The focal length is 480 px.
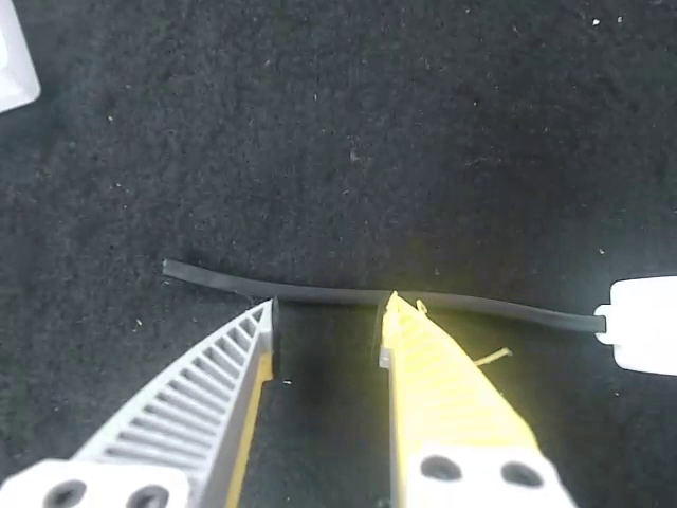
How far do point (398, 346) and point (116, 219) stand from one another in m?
0.090

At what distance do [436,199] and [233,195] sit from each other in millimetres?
63

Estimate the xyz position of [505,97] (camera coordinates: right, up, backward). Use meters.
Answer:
(0.058, 0.048, -0.157)

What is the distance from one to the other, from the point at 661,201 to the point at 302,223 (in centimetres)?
11.7

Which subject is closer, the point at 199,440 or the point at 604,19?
the point at 199,440

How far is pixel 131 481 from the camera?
70 millimetres

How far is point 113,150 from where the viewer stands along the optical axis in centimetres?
14.4

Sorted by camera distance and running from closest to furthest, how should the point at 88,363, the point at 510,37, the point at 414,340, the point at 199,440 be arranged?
the point at 199,440
the point at 414,340
the point at 88,363
the point at 510,37

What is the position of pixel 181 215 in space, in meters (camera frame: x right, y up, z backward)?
(-0.043, 0.009, -0.143)

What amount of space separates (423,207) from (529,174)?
3.6cm

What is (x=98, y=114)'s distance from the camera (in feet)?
0.475

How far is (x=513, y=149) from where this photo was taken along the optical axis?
0.507 ft

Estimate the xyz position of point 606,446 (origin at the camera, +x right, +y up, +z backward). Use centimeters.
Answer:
(8.4, -6.0, -14.4)

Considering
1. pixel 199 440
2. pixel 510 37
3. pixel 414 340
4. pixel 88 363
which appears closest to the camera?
pixel 199 440

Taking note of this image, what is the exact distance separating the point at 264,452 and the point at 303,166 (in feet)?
0.276

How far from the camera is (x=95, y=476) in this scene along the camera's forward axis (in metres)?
0.070

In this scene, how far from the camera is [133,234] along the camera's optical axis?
14.1 centimetres

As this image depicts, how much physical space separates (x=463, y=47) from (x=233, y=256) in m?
0.101

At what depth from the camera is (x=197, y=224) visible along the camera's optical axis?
14.3 cm

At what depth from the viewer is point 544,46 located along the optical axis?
0.527 ft

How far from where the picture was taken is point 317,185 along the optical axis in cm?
14.8

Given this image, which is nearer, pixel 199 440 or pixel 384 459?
pixel 199 440
